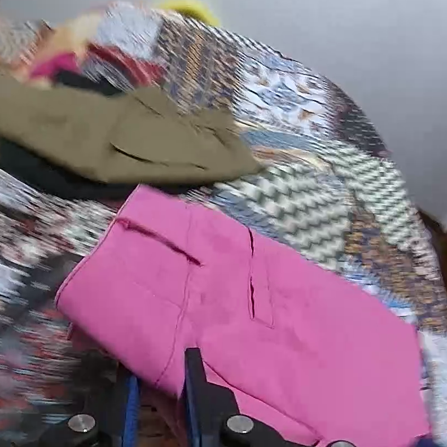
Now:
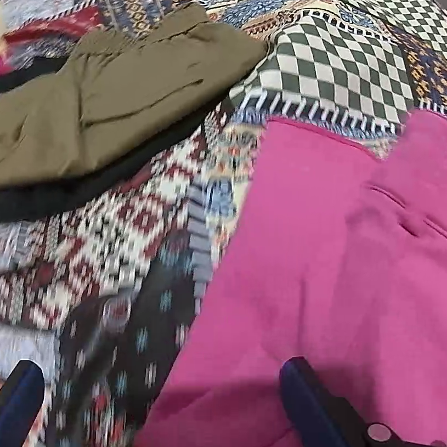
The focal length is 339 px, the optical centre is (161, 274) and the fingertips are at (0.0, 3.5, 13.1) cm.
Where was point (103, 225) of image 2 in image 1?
[89, 220]
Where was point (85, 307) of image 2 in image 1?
[52, 261]
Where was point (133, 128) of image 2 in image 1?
[143, 171]
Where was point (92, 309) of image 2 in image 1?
[59, 261]
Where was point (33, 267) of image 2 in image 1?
[21, 216]
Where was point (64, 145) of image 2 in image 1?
[90, 152]
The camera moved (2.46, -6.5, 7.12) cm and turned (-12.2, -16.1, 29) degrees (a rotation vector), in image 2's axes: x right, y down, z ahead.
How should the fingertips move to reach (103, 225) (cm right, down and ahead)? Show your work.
In image 1: (89, 220)
Lens distortion: small
With the camera's turn undone = (89, 220) rotated by (12.2, 16.1, -29) degrees = (145, 167)
Parallax in y = 167 - 225 = -58 px
Pixels from centre = 167 - 274 = -107 px
Depth = (focal length * move down - pixels from centre * move ahead) / parallax = (339 * (-6.5) - (-107) * 7.12) / (-58) = (-2203.5 - (-761.84)) / (-58) = -1441.66 / (-58) = 24.9 cm
Right of the camera: about -4.4 cm
Down from the camera: about -3.6 cm
From the fingertips = (right, down, depth) - fingertips = (-4.4, -3.6, 24.9) - (0.0, 3.5, 13.1) = (-4.4, -7.1, 11.8) cm
Between the fingers? no
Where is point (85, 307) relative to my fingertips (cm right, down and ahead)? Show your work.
In image 1: (52, 261)
Lens distortion: small
With the camera's turn undone = (52, 261) rotated by (12.2, 16.1, -29) degrees = (136, 222)
Parallax in y = 222 - 307 = -85 px
Pixels from centre = 222 - 274 = -52 px
Depth = (focal length * move down - pixels from centre * move ahead) / parallax = (339 * (-6.5) - (-52) * 7.12) / (-85) = (-2203.5 - (-370.24)) / (-85) = -1833.26 / (-85) = 21.6 cm
Right of the camera: about -5.0 cm
Down from the camera: about 2.1 cm
From the fingertips = (right, down, depth) - fingertips = (-5.0, 2.1, 21.6) - (0.0, 3.5, 13.1) = (-5.0, -1.4, 8.5) cm
Between the fingers? no
